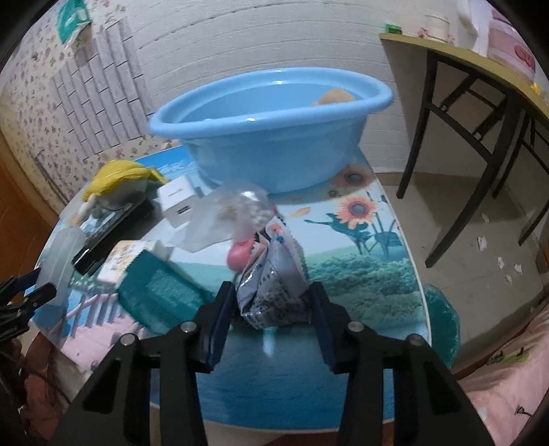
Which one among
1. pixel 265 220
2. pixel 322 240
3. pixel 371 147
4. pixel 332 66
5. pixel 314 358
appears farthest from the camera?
pixel 371 147

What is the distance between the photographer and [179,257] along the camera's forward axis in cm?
16.9

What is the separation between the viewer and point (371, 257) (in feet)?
0.475

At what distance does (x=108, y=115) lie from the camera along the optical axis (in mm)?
642

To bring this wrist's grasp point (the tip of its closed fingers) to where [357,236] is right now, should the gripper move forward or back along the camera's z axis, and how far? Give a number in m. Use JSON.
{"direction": "forward", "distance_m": 0.029}

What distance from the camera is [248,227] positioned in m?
0.135

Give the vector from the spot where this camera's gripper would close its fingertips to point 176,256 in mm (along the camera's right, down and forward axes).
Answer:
(-85, -14, 41)

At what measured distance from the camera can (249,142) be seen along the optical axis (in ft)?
0.432

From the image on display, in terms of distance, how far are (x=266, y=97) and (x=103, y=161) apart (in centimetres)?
110.5

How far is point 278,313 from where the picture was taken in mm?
110

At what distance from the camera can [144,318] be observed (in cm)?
11.6

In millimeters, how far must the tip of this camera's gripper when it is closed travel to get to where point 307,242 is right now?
51

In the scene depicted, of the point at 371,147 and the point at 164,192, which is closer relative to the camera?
the point at 164,192

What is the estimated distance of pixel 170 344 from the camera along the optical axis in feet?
0.207

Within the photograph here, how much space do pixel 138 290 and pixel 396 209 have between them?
101.5 cm

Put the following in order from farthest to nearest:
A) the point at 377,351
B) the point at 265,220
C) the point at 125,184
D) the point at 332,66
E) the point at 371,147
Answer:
the point at 371,147 > the point at 332,66 > the point at 125,184 > the point at 265,220 > the point at 377,351

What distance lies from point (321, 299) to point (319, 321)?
0.037ft

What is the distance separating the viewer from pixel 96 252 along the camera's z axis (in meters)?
0.154

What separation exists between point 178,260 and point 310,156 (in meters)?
0.138

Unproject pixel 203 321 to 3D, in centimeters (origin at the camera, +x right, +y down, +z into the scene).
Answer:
(-3.0, 3.9, 8.2)

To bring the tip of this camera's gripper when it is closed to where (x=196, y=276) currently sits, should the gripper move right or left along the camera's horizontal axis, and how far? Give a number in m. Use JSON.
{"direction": "left", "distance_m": 0.061}

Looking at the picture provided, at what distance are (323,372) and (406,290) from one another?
8.0 centimetres

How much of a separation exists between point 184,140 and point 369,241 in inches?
6.60

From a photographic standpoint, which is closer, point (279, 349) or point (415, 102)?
point (279, 349)

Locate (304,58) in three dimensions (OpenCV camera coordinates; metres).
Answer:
(0.111, -0.593, 0.535)

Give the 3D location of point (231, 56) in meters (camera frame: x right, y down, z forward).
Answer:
(-0.143, -0.606, 0.532)
